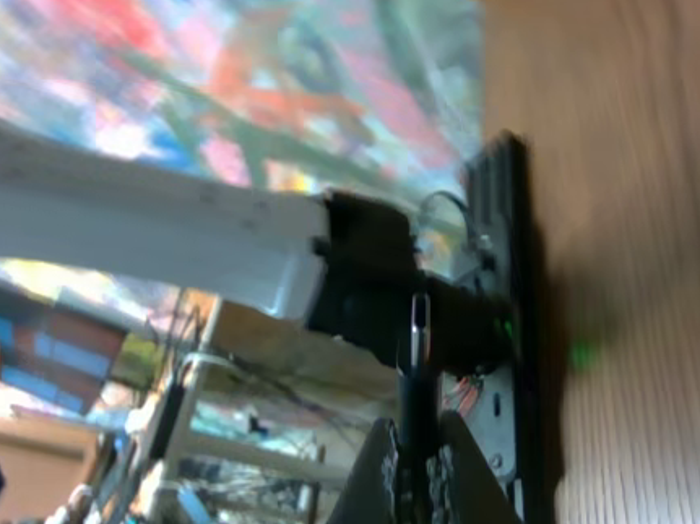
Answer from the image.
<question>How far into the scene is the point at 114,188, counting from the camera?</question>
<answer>about 27.4 cm</answer>
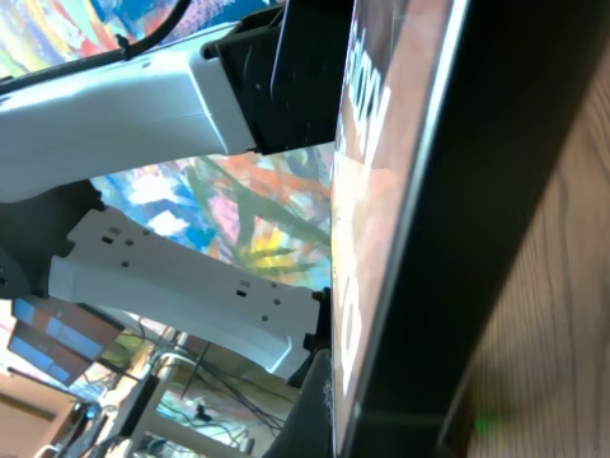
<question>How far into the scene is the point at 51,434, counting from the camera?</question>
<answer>about 314.3 cm</answer>
